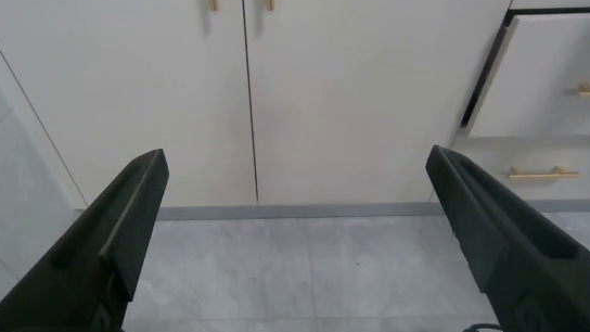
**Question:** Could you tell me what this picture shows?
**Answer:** Two dark gripper fingers reach into view above a grey tiled floor, in front of white cabinets with gold-coloured handles, one drawer of which appears to be open.

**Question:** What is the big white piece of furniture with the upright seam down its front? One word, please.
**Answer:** Cabinet

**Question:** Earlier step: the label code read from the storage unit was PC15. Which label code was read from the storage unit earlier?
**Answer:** The label code read earlier was PC15.

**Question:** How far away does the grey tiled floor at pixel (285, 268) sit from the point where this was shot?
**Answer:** approx. 852 mm

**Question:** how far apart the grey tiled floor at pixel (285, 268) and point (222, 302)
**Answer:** approx. 169 mm

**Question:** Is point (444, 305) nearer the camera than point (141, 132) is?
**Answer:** no

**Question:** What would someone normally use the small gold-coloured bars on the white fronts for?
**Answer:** Pulling doors or drawers open

